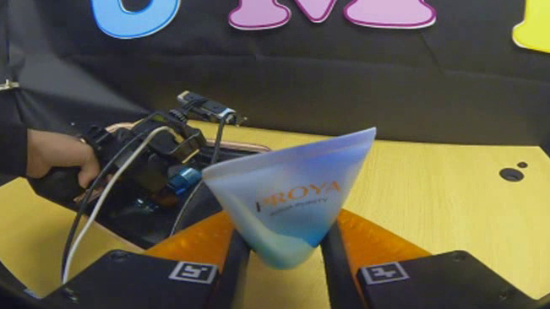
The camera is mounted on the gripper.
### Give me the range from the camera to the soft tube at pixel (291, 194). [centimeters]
9.6 cm

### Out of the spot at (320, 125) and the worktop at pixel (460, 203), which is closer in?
the worktop at pixel (460, 203)

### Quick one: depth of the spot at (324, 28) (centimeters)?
38.9 cm

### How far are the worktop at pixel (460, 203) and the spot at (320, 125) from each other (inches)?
13.9 in

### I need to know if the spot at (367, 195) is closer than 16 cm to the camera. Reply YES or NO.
NO

